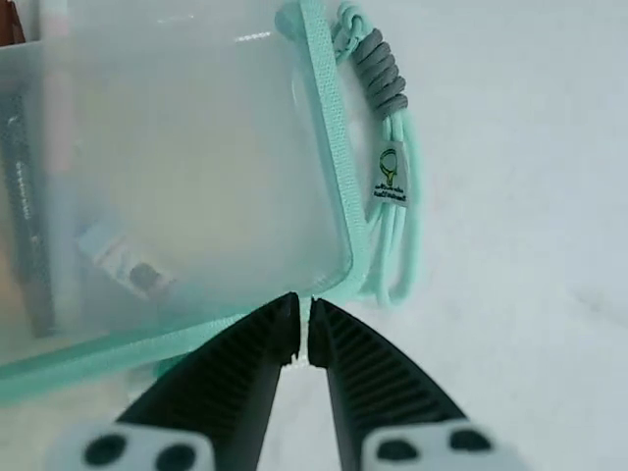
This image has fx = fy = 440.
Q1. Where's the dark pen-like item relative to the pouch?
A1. Inside the pouch

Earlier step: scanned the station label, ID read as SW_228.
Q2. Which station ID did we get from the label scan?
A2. SW_228

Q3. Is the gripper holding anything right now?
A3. It doesn't look like it's holding anything; the fingertips are by the edge of the pouch.

Q4. Calculate the distance from point 276,279 to the point at 392,179. (in inches) Return JSON.
A4. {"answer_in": 2.9}

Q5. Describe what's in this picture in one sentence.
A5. A robot gripper with dark fingers is over a white surface, next to a translucent pouch with mint-green trim, a few items inside and a looped cord at its side.

